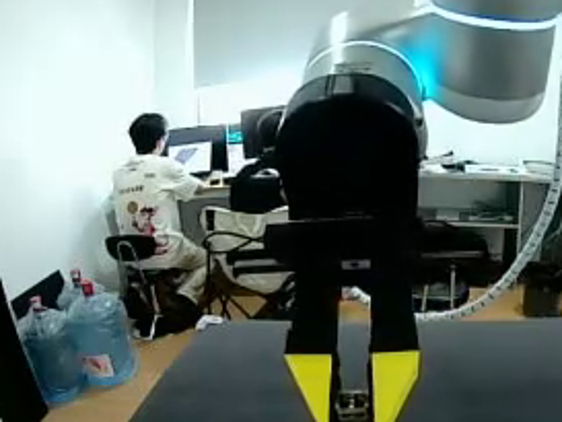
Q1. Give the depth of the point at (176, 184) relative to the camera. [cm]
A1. approximately 226.5 centimetres

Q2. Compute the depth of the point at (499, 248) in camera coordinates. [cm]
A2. approximately 254.8 centimetres

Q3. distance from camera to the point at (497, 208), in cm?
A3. approximately 258.3 centimetres

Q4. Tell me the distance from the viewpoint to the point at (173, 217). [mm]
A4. approximately 2309 millimetres

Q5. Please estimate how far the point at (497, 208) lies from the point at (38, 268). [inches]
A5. approximately 111.8 inches

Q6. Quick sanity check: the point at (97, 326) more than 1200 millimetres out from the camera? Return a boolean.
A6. true

